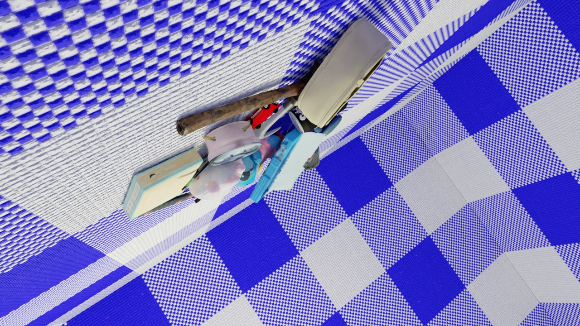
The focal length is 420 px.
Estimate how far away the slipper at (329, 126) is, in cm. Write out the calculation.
Opposite edges: (313, 132), (341, 115)
Real size across the line of sight ≈ 11.7 cm
Size in pixels = sqrt((341 - 313)^2 + (132 - 115)^2) = 33 px
Distance from the camera = focal length * real size / size in pixels = 420 * 11.7 / 33 = 148.9 cm
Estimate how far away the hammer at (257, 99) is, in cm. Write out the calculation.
Opposite edges: (176, 130), (316, 68)
Real size across the line of sight ≈ 29.1 cm
Size in pixels = sqrt((316 - 176)^2 + (130 - 68)^2) = 153 px
Distance from the camera = focal length * real size / size in pixels = 420 * 29.1 / 153 = 79.9 cm
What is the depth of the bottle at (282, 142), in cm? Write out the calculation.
Opposite edges: (276, 133), (314, 164)
Real size across the line of sight ≈ 15.3 cm
Size in pixels = sqrt((314 - 276)^2 + (164 - 133)^2) = 49 px
Distance from the camera = focal length * real size / size in pixels = 420 * 15.3 / 49 = 131.1 cm
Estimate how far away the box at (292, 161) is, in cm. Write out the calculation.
Opposite edges: (301, 133), (256, 202)
Real size across the line of sight ≈ 24.0 cm
Size in pixels = sqrt((301 - 256)^2 + (202 - 133)^2) = 82 px
Distance from the camera = focal length * real size / size in pixels = 420 * 24.0 / 82 = 122.9 cm
